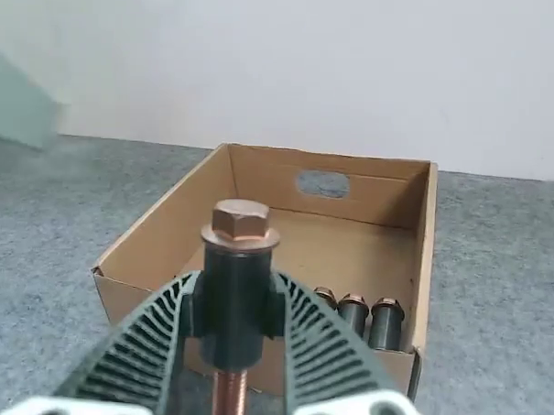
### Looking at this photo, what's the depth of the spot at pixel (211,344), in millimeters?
119

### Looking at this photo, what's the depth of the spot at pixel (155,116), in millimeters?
540

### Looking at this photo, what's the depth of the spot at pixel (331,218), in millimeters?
386

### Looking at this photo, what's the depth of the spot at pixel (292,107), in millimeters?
467

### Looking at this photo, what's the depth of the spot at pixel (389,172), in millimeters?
334

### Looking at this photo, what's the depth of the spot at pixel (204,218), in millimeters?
342

